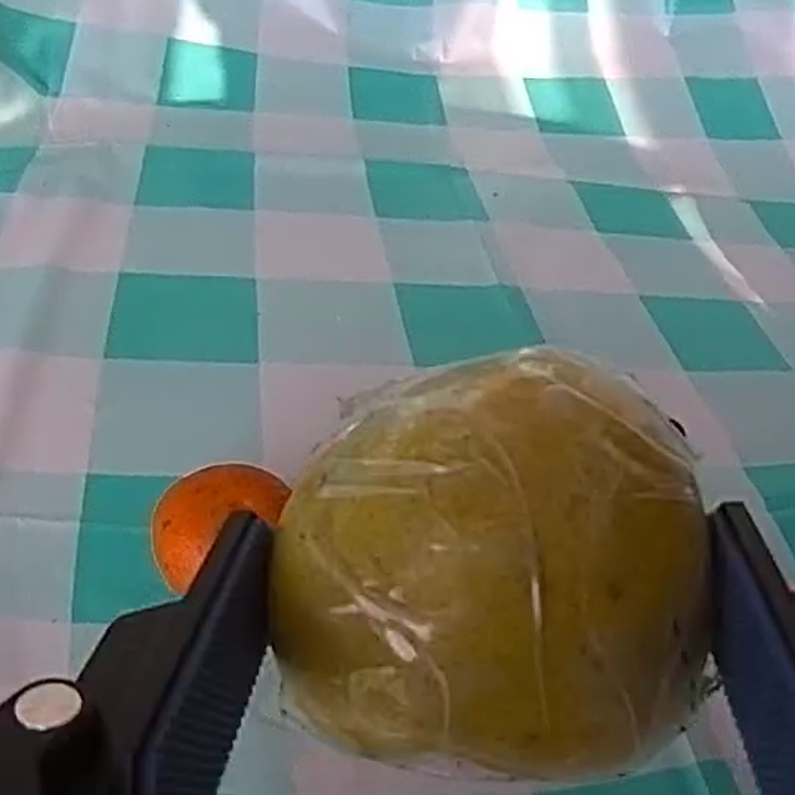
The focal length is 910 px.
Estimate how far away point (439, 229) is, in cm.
43.2
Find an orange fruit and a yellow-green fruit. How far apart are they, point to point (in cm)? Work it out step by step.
Orange fruit: pixel (195, 507), depth ≈ 22.0 cm
Yellow-green fruit: pixel (491, 560), depth ≈ 9.9 cm
Gap in the image plane ≈ 7.9 cm
Depth gap = 22.0 − 9.9 = 12.1 cm
Total distance = √(gap in the image plane² + depth gap²) = √(7.9² + 12.1²) = 14.5 cm
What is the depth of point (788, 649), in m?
0.086
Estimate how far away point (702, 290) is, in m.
0.435
